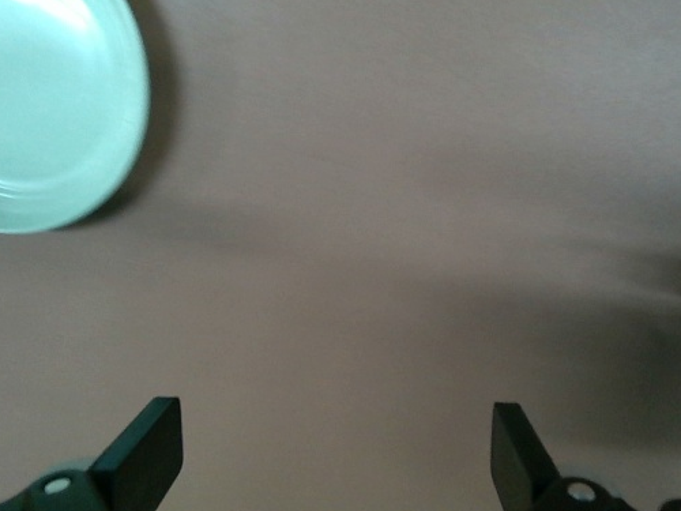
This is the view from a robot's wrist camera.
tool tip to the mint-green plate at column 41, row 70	29.7 cm.
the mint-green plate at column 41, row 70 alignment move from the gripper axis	Left 19.3 cm / up 14.7 cm.
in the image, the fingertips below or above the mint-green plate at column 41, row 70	Below.
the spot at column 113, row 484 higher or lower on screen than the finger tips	Lower.
